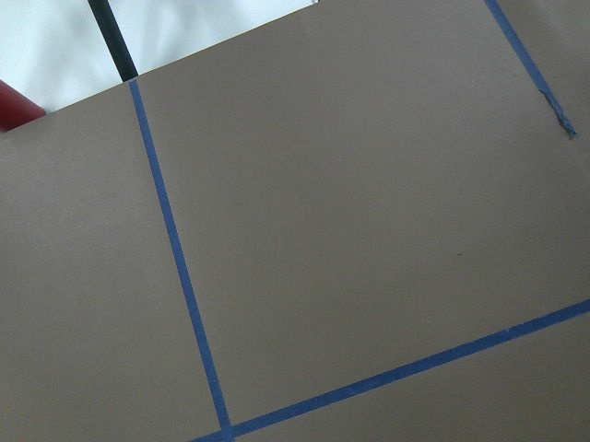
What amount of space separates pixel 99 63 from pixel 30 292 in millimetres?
359

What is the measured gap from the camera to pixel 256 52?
0.488 meters

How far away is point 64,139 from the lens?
0.500m

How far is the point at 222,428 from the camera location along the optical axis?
39.6 cm

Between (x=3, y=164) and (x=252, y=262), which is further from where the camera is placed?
(x=3, y=164)

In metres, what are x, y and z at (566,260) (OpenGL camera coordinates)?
(0.243, -0.033, -0.384)

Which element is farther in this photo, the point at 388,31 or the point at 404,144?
the point at 388,31

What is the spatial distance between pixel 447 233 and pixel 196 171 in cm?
26.5

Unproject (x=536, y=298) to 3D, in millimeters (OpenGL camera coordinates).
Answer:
(214, -67, -380)

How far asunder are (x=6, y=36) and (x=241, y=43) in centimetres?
45.0

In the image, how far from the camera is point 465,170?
1.370ft

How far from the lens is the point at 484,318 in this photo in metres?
0.383

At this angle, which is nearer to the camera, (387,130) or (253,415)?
(253,415)

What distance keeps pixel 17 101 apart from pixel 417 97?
0.518 meters

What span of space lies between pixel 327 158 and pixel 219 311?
7.45 inches

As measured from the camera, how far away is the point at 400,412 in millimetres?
376

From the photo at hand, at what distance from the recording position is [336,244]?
1.379ft

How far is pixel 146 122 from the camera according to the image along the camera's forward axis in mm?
488

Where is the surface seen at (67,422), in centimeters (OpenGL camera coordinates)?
(-22.4, -19.6, -42.0)

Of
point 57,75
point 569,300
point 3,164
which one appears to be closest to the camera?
point 569,300

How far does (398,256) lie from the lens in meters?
0.408

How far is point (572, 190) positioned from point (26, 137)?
1.947ft

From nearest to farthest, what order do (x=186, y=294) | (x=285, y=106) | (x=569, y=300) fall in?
1. (x=569, y=300)
2. (x=186, y=294)
3. (x=285, y=106)
